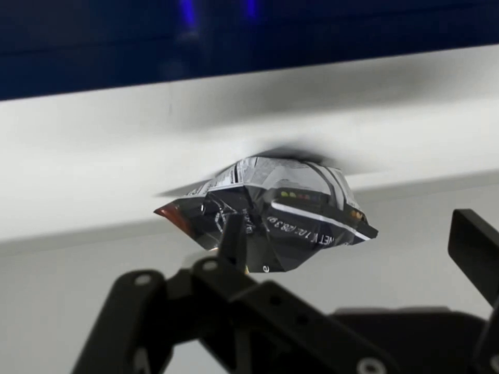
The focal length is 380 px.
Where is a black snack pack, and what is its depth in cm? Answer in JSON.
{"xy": [290, 194], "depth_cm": 26.5}
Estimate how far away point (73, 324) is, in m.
0.439
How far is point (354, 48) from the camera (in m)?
0.170
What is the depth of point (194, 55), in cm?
16.6
